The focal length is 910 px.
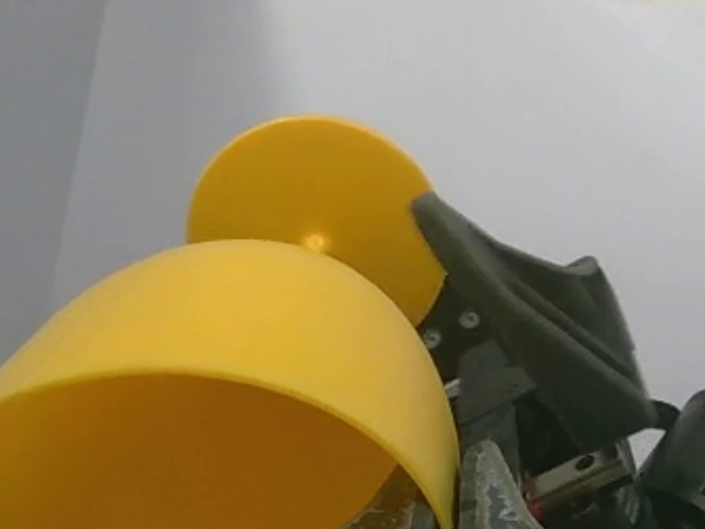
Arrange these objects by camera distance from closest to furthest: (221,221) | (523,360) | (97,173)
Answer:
(523,360), (221,221), (97,173)

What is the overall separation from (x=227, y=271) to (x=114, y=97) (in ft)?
2.957

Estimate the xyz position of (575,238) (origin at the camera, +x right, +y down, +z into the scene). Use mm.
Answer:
(203, -24, 807)

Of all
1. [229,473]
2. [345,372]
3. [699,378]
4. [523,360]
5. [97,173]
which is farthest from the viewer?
[97,173]

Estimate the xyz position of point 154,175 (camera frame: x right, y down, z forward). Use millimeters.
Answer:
(-193, -87, 966)

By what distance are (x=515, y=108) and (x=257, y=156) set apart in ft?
2.055

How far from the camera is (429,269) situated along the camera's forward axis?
25.1cm

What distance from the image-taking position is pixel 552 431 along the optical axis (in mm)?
225

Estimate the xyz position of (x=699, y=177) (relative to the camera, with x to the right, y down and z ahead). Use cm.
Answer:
(30.7, -7.8, 77.4)

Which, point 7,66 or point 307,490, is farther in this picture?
point 7,66

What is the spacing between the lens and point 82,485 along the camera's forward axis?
148mm

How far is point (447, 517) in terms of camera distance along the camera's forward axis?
0.109 metres

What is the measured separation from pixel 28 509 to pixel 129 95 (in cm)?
88.9

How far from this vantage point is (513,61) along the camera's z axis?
2.793 ft

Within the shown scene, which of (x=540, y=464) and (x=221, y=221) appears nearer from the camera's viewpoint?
(x=540, y=464)

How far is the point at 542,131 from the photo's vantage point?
2.729 ft

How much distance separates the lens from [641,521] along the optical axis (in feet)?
0.863

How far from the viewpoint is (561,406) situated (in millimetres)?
214

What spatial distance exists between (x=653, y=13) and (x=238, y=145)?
2.169 ft

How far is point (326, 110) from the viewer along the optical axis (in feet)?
2.990

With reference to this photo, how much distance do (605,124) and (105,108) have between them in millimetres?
510

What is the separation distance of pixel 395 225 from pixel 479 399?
55mm

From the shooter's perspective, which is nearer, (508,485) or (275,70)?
(508,485)
